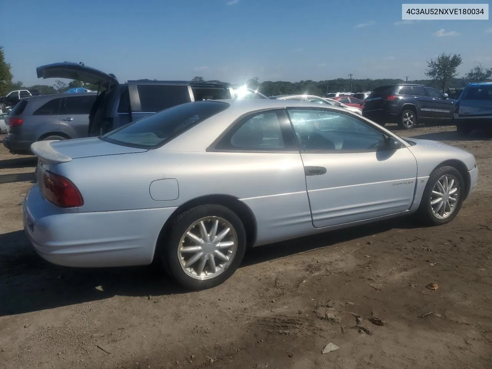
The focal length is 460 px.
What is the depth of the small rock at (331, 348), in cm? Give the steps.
Edge pixels: (321, 352), (338, 347)
Real span ≈ 11.3 cm
Span in the image = √((338 - 321)² + (352 - 347)²) = 18 px
Distance = focal length · real span / span in the image = 460 · 11.3 / 18 = 288.8 cm
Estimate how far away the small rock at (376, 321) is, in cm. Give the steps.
Edge pixels: (367, 319), (386, 323)
Real span ≈ 13.1 cm
Span in the image = √((386 - 367)² + (323 - 319)²) = 19 px
Distance = focal length · real span / span in the image = 460 · 13.1 / 19 = 317.2 cm
